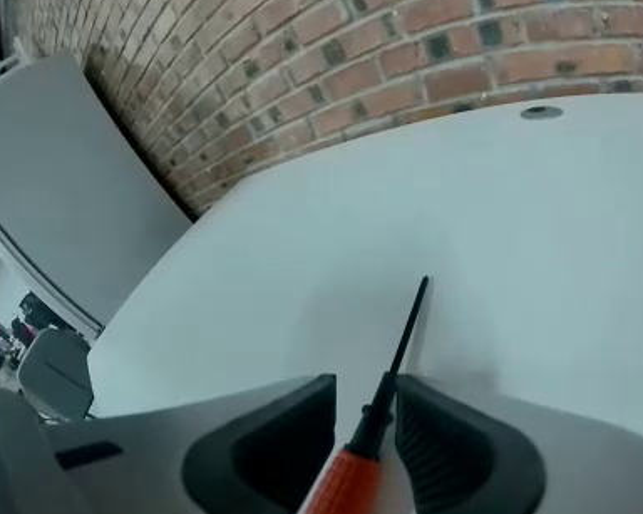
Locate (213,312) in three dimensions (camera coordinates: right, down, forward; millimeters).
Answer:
(-128, 65, 291)

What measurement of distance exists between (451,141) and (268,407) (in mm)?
364

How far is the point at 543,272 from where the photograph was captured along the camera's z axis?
0.400 feet

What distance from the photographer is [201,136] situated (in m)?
0.702

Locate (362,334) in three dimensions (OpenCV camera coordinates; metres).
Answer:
(0.027, 0.053, 0.167)

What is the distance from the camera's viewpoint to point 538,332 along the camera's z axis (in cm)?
10.3

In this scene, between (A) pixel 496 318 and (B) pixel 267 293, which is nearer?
(A) pixel 496 318

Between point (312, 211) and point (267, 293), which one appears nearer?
point (267, 293)

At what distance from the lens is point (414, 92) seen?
0.378m

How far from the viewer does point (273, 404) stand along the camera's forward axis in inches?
3.21

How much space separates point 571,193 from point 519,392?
171mm

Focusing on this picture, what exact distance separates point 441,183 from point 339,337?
0.625 ft

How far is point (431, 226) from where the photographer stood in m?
0.204

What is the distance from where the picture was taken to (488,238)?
0.164m

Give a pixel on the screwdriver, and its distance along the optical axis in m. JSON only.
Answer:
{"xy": [355, 451], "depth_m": 0.106}

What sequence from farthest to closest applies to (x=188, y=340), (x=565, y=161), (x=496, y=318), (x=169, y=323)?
(x=169, y=323) > (x=188, y=340) > (x=565, y=161) > (x=496, y=318)

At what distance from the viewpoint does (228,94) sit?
55.2cm

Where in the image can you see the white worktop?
[628, 251]

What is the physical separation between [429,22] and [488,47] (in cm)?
10.1
